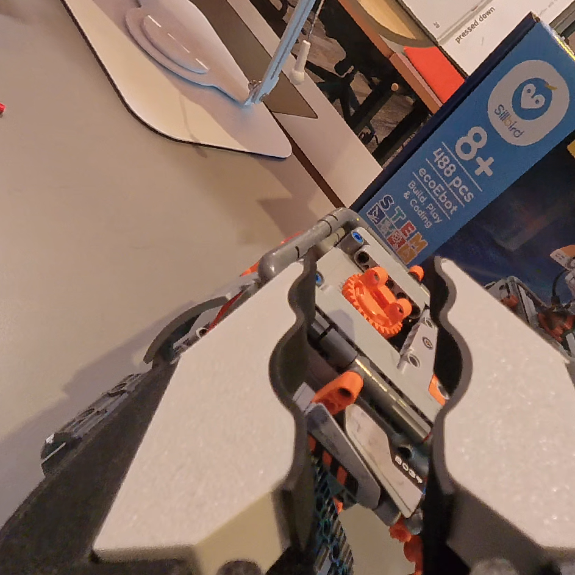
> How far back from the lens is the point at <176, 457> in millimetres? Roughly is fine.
Roughly 77mm from the viewpoint.
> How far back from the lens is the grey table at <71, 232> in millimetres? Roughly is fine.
Roughly 282mm from the viewpoint.
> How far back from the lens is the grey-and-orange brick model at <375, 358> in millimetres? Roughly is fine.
Roughly 163mm from the viewpoint.
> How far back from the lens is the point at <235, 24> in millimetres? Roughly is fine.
Roughly 608mm from the viewpoint.
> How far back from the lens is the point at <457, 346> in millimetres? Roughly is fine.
Roughly 94mm from the viewpoint.
